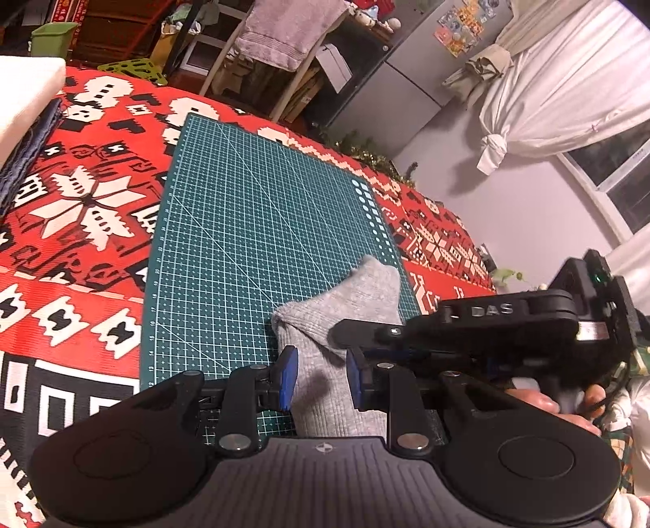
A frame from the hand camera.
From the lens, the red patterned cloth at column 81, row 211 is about 171 millimeters away.
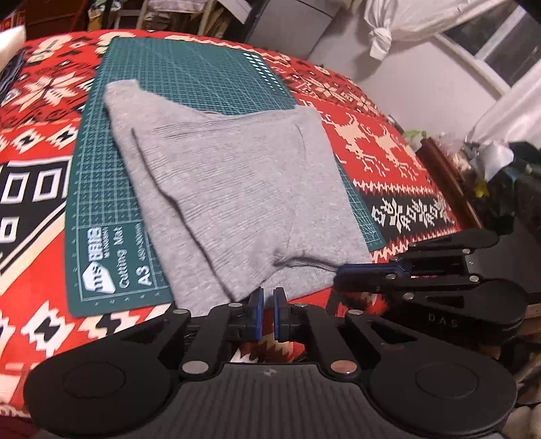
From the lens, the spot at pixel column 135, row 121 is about 172 millimeters away.
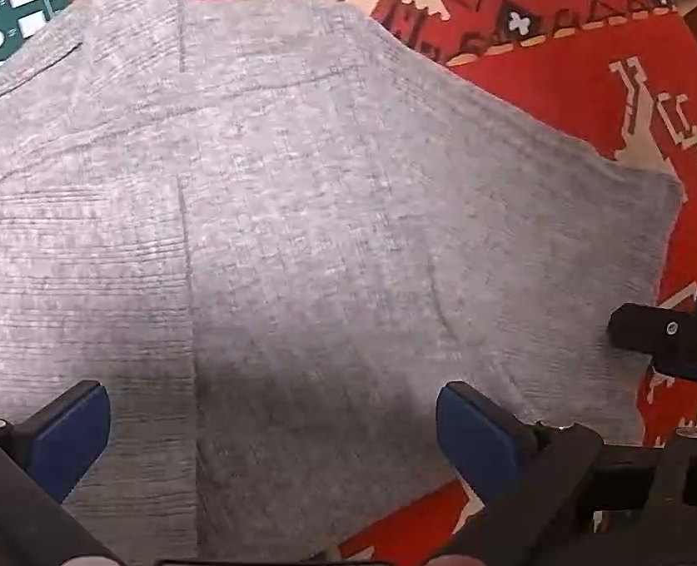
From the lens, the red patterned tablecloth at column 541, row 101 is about 280 millimeters away.
